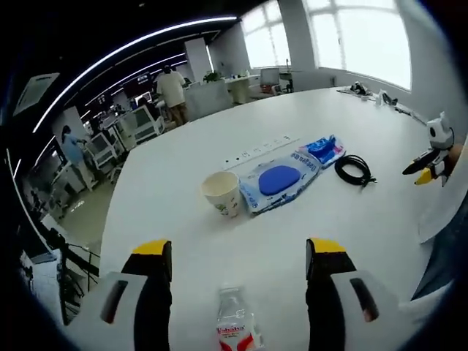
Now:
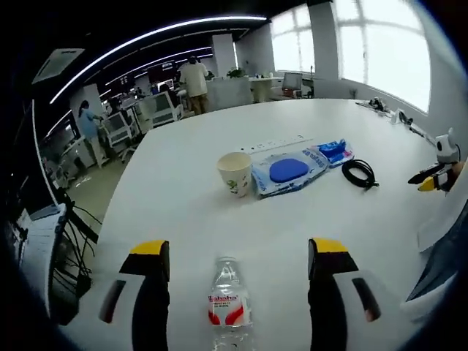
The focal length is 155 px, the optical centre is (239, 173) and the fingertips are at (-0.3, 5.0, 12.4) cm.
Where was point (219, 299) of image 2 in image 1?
[227, 330]
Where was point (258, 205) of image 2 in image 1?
[252, 223]
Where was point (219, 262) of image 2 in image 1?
[222, 294]
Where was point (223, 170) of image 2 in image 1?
[209, 195]
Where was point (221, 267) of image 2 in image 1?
[225, 299]
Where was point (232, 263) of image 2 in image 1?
[234, 293]
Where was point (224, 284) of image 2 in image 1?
[229, 315]
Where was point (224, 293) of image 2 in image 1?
[231, 324]
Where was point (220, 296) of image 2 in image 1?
[227, 328]
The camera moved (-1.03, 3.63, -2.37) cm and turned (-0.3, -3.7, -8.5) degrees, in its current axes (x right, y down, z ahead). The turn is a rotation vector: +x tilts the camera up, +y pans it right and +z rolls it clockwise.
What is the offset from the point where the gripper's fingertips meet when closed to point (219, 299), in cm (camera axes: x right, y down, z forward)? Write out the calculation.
Same point in image 1: (227, 330)
Lens distortion: too large to triangulate
Depth by eye ≈ 13.7 cm
Right of the camera ≈ -2.3 cm
Down from the camera ≈ 14.9 cm
Offset = (right, down, depth) − fingertips = (-2.3, 14.9, 13.7) − (-0.3, 5.0, 12.4) = (-2.0, 9.9, 1.3) cm
Between the fingers? no
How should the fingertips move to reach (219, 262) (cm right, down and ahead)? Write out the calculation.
Same point in image 1: (222, 294)
Lens distortion: too large to triangulate
Depth by eye ≈ 19.1 cm
Right of the camera ≈ -2.8 cm
Down from the camera ≈ 12.4 cm
Offset = (right, down, depth) − fingertips = (-2.8, 12.4, 19.1) − (-0.3, 5.0, 12.4) = (-2.5, 7.4, 6.7) cm
Between the fingers? no
